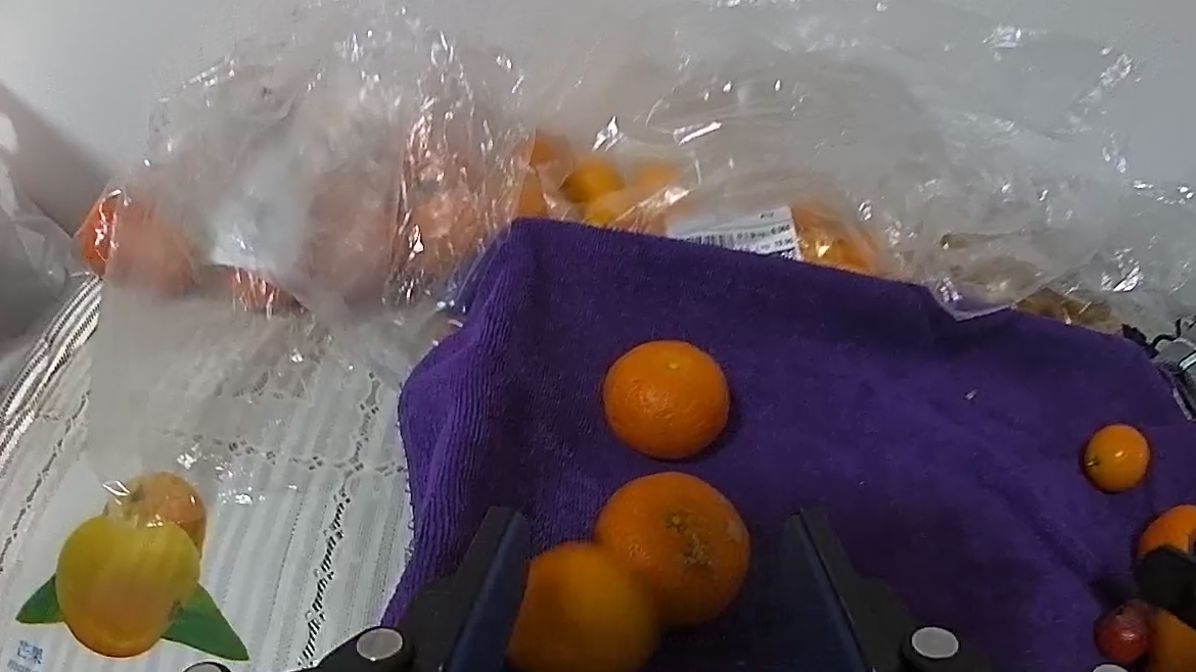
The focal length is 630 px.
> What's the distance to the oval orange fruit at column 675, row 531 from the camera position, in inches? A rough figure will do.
approximately 6 in
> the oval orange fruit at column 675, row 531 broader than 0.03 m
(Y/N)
Y
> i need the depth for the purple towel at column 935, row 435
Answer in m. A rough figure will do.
approximately 0.24 m
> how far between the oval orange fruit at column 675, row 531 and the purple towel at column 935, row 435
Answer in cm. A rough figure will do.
approximately 14 cm
